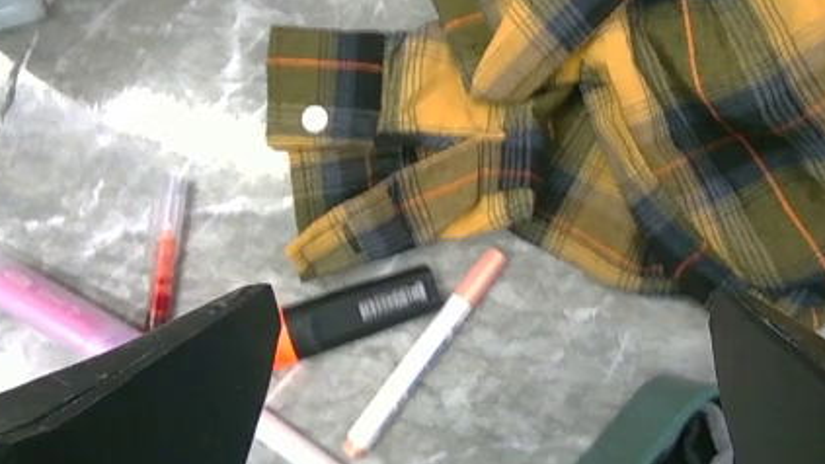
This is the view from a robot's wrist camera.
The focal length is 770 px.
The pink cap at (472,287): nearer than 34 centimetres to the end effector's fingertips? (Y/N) Y
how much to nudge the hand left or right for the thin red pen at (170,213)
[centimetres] 16 centimetres to the left
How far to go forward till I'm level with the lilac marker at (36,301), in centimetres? 10 centimetres
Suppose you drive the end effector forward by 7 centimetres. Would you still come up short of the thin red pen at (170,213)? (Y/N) Y
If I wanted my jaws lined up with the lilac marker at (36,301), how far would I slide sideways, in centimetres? 21 centimetres to the left
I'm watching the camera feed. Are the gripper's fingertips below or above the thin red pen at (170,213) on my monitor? below
